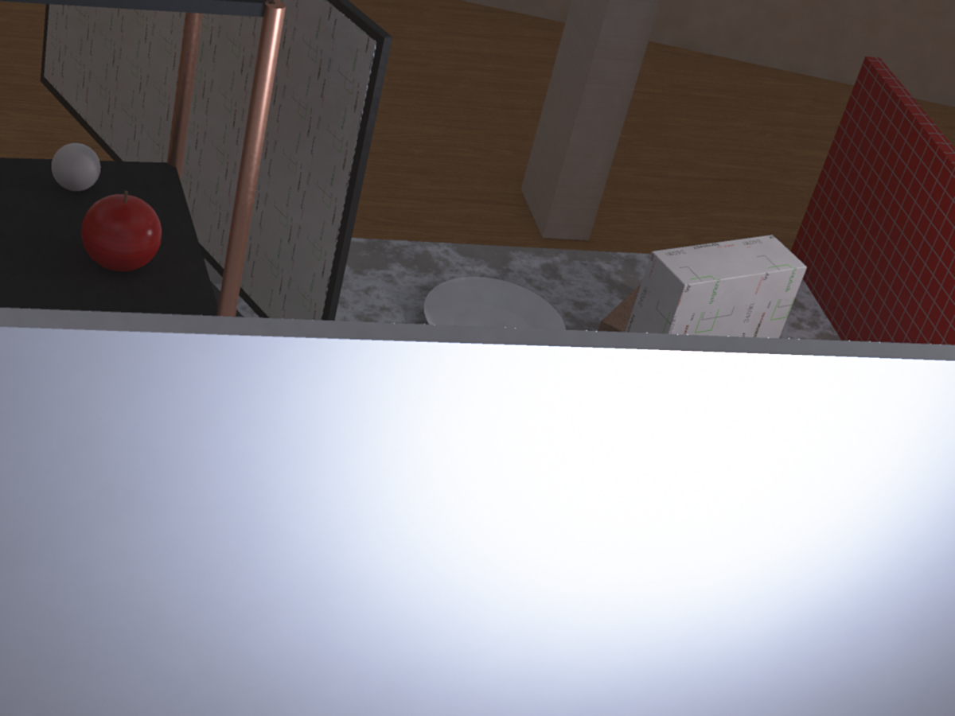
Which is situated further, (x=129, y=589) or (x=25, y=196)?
(x=25, y=196)

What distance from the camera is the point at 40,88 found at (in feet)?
11.538

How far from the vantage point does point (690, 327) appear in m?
1.744

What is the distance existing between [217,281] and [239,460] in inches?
29.37

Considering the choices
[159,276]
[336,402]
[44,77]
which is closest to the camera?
[336,402]

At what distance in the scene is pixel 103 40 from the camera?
69.07 inches

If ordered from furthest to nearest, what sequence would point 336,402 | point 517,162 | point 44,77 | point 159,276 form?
point 517,162
point 44,77
point 159,276
point 336,402

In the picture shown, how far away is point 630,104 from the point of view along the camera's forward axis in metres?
4.032

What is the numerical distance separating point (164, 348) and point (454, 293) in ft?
2.853

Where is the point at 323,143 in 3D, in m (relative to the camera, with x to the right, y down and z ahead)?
(-0.132, -0.183, 1.478)

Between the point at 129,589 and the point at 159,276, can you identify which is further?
the point at 159,276

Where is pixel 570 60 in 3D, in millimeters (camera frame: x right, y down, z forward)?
(180, -577, 3346)

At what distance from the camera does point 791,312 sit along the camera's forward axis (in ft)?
6.883

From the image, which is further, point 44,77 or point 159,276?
point 44,77

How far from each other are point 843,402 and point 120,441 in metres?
0.522

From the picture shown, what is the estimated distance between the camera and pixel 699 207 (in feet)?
12.170

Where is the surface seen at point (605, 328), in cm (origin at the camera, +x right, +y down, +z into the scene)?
(14.3, -3.2, 193.1)

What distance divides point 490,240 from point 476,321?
4.924 ft

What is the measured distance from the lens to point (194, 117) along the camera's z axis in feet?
5.388

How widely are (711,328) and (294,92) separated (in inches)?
20.42

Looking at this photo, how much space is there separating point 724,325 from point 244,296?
1.614ft

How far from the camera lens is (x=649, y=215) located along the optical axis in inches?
143.16

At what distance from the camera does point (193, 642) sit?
4.177 ft
